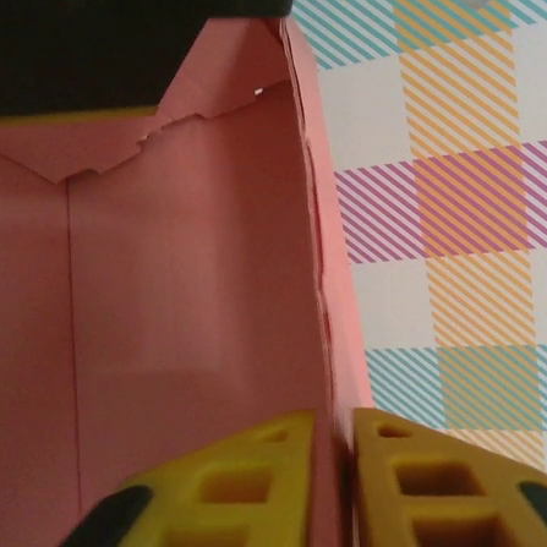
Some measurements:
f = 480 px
Sideways, where's the paper box at (186, 304) compared to the fingertips (mm)? No need to be exact. Tell me briefly.
Probably 46 millimeters to the left.
Along the gripper's forward direction, how far do the fingertips have left to the paper box at (186, 304) (mm)? No need to be exact. Tell me briefly.
Still 61 millimeters.
